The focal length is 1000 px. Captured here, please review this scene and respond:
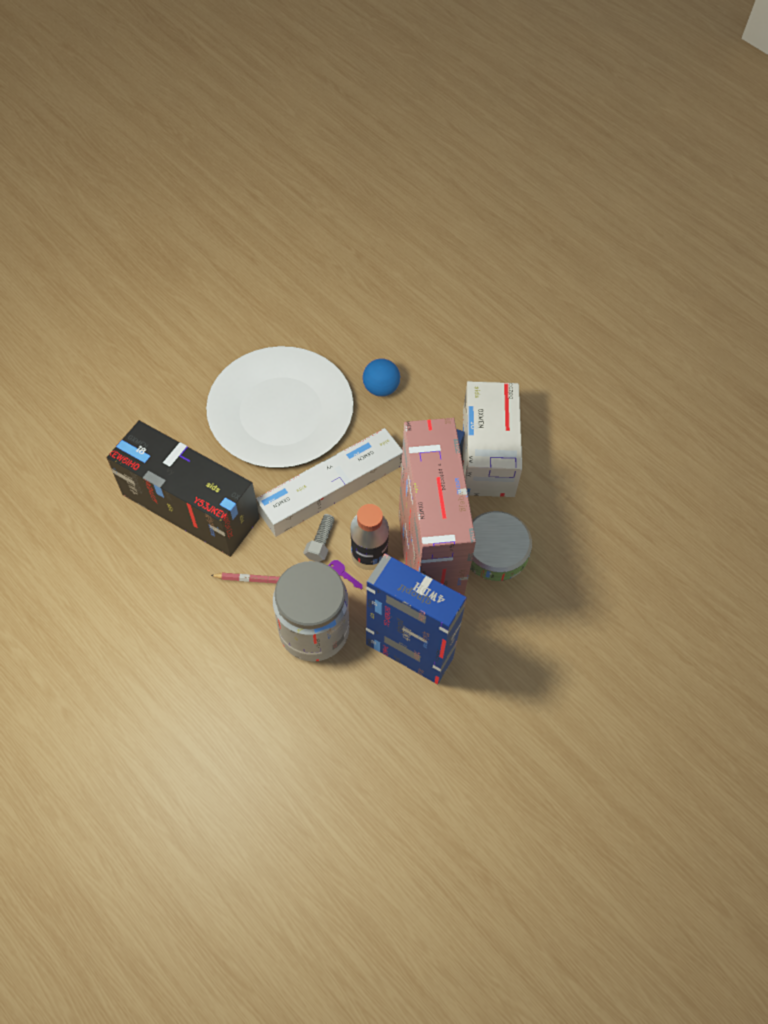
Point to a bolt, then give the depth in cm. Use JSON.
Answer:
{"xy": [319, 541], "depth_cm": 125.1}

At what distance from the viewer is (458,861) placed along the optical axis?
3.570 ft

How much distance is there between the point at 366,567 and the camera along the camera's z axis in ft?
4.094

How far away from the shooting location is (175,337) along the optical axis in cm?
142.4

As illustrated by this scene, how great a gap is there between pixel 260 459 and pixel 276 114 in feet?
2.224

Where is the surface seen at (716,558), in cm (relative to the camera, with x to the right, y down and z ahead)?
(42.3, 5.9, 127.1)

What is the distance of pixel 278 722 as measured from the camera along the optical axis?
115.9 centimetres

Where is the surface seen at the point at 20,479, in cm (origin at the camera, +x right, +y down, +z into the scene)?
(-47.6, -4.3, 130.8)

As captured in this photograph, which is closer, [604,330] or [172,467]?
[172,467]

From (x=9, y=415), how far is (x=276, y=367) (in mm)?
367

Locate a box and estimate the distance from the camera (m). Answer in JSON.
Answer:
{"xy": [412, 618], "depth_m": 1.059}

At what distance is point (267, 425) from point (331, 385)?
10.5cm

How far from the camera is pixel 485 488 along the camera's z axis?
4.234 feet

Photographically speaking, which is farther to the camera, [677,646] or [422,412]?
[422,412]

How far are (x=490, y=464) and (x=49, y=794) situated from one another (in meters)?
0.643

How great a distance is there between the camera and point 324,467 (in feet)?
4.211

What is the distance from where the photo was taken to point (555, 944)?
3.445 ft

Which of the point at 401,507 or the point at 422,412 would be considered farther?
the point at 422,412

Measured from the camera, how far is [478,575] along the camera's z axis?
4.092 feet
